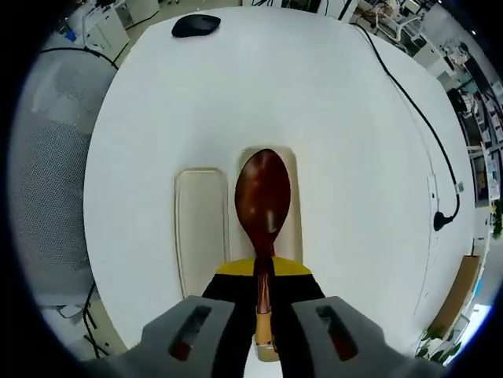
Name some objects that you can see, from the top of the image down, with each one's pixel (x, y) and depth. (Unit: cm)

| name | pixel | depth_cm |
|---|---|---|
| beige rectangular tray | [201, 203] | 15.4 |
| beige rectangular tray | [288, 244] | 15.2 |

